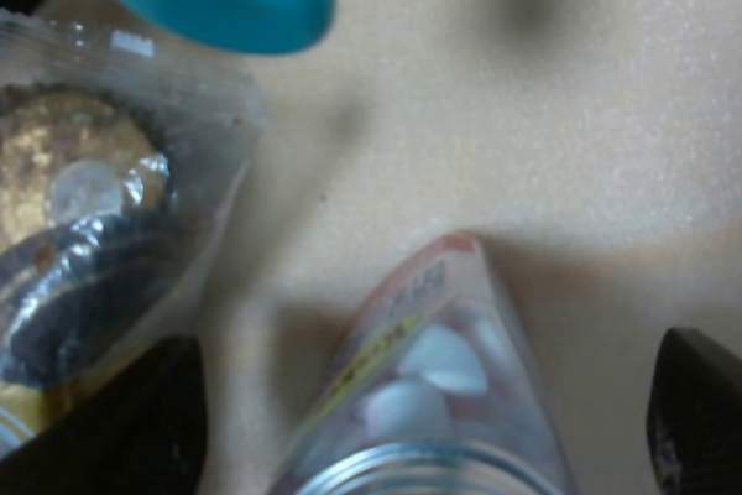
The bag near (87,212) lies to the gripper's left.
